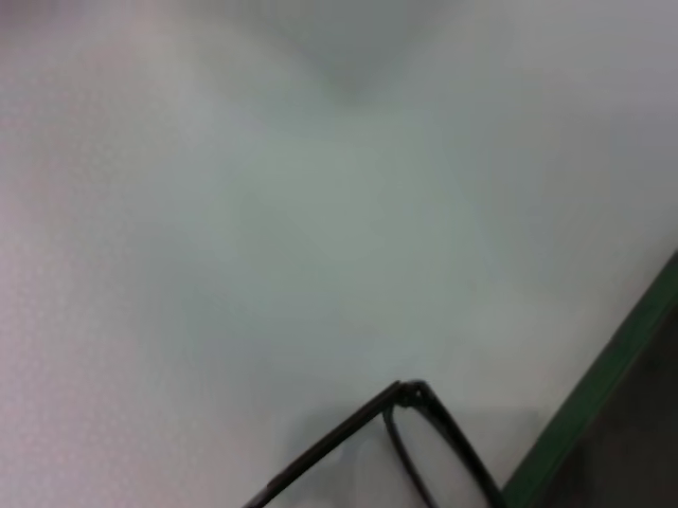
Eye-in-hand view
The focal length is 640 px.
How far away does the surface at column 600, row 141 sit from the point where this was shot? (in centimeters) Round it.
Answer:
28 centimeters from the camera.
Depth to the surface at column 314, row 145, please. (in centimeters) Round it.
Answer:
Close to 25 centimeters.
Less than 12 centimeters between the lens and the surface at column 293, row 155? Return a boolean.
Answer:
false
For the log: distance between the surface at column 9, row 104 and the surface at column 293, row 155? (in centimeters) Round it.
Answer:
Around 10 centimeters, point to point.
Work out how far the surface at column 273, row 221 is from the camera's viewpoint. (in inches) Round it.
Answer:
Somewhere near 9 inches.
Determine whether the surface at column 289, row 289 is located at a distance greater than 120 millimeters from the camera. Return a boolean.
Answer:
true
